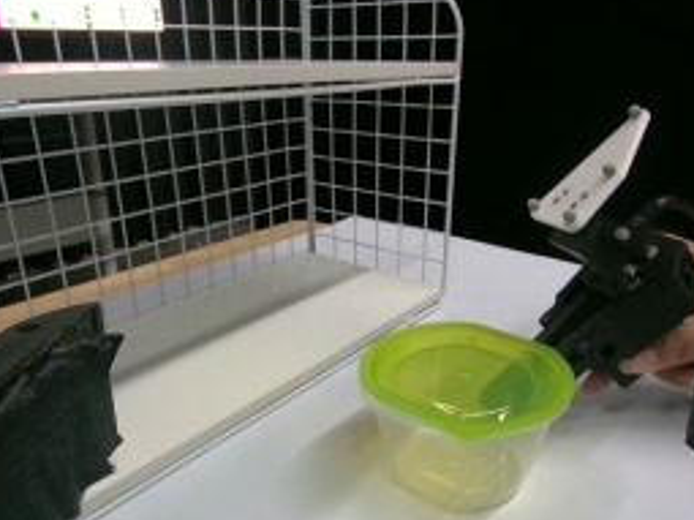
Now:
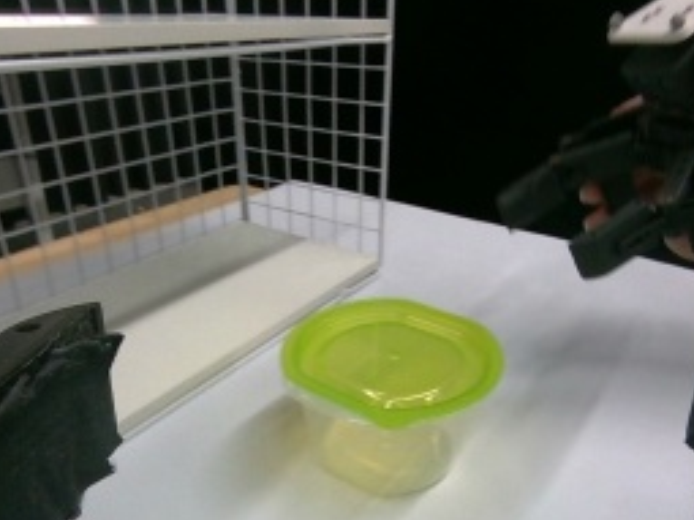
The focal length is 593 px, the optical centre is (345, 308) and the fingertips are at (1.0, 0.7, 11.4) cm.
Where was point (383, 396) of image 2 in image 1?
[457, 411]
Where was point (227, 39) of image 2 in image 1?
[302, 81]
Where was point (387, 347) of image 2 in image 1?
[460, 366]
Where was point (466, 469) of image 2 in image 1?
[535, 490]
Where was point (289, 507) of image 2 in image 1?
[362, 518]
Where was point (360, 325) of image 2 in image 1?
[433, 346]
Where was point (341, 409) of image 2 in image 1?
[418, 421]
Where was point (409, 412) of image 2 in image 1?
[483, 426]
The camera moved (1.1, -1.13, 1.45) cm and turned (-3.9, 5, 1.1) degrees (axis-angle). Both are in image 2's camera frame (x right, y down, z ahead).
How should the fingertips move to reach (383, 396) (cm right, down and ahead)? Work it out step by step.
Match in image 1: (457, 411)
Lens distortion: small
Corrected for the turn = (457, 411) rotated by (3.9, -5, -1.1) degrees = (405, 367)
Disparity in y = 367 - 396 = -29 px
Pixels from centre = 367 - 308 = 59 px
Depth = (focal length * move down - pixels from centre * move ahead) / disparity = (593 * (-1.13) - 59 * 1.45) / (-29) = (-670.09 - 85.55) / (-29) = -755.64 / (-29) = 26.1 cm
Right of the camera = (x - centre x) * depth / focal length = (383 - 345) * 26.1 / 593 = 1.7 cm
Down from the camera = (y - centre y) * depth / focal length = (396 - 308) * 26.1 / 593 = 3.9 cm
From the fingertips = (right, down, depth) - fingertips = (1.7, 3.9, 26.1) - (1.0, 0.7, 11.4) = (0.7, 3.2, 14.7) cm
Between the fingers? no
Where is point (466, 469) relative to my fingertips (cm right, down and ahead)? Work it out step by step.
Match in image 1: (535, 490)
Lens distortion: small
Corrected for the turn = (535, 490) rotated by (3.9, -5, -1.1) degrees = (479, 440)
Disparity in y = 440 - 469 = -29 px
Pixels from centre = 440 - 308 = 132 px
Depth = (focal length * move down - pixels from centre * move ahead) / disparity = (593 * (-1.13) - 132 * 1.45) / (-29) = (-670.09 - 191.4) / (-29) = -861.49 / (-29) = 29.7 cm
Right of the camera = (x - centre x) * depth / focal length = (466 - 345) * 29.7 / 593 = 6.1 cm
Down from the camera = (y - centre y) * depth / focal length = (469 - 308) * 29.7 / 593 = 8.1 cm
From the fingertips = (right, down, depth) - fingertips = (6.1, 8.1, 29.7) - (1.0, 0.7, 11.4) = (5.1, 7.4, 18.3) cm
Between the fingers? no
